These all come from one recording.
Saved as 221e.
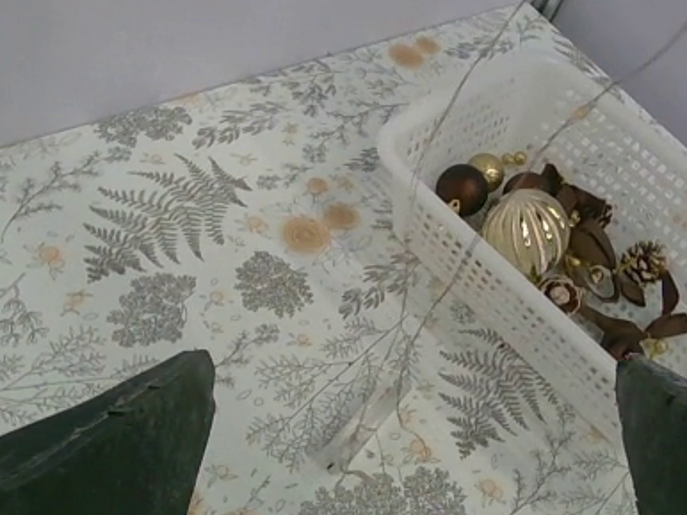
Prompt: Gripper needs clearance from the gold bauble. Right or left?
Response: Left

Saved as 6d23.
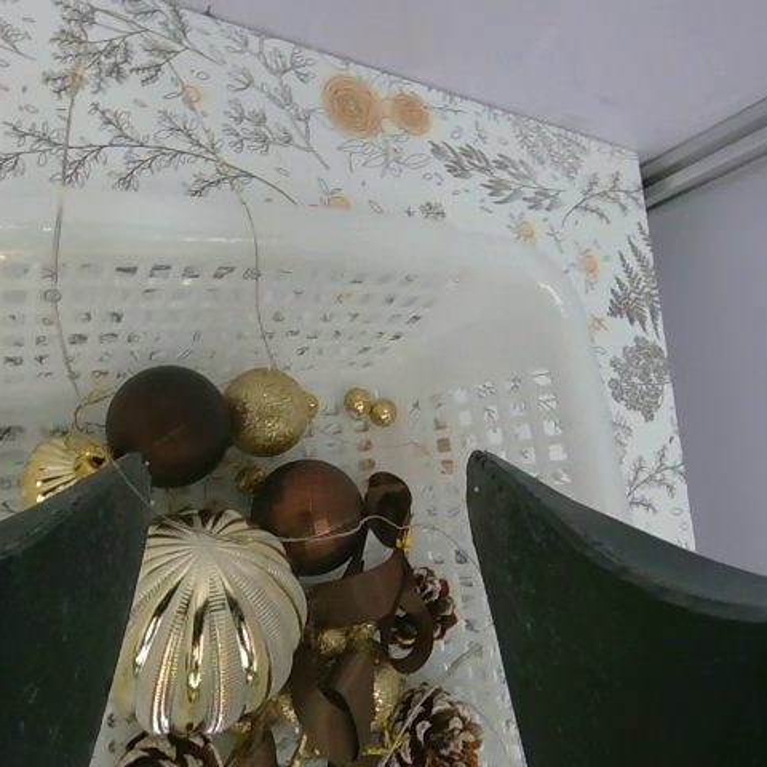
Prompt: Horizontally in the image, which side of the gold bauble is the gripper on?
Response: Right

